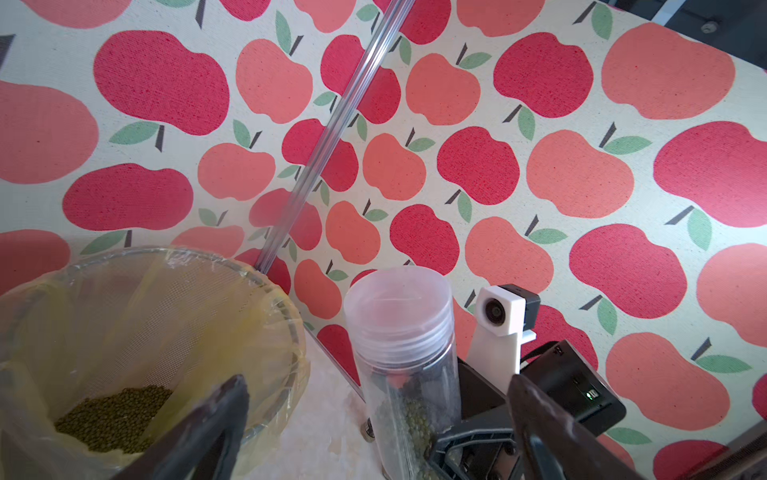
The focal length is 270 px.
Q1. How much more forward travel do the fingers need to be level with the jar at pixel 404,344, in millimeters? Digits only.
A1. 32

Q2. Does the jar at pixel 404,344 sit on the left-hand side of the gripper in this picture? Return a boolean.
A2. false

